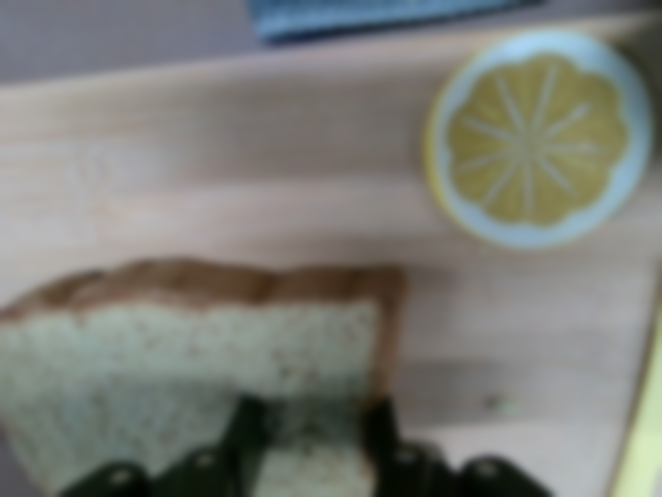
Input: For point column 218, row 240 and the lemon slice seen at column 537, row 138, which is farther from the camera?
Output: Point column 218, row 240
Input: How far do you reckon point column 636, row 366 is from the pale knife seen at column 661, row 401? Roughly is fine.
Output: Approximately 16 mm
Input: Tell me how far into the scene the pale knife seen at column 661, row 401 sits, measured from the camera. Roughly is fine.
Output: Approximately 146 mm
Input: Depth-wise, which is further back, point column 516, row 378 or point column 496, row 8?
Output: Point column 516, row 378
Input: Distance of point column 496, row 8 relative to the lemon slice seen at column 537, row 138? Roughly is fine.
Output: Approximately 37 mm
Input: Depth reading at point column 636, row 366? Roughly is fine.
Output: Approximately 144 mm
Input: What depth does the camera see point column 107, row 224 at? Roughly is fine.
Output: Approximately 154 mm
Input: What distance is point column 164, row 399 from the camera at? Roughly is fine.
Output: Approximately 148 mm
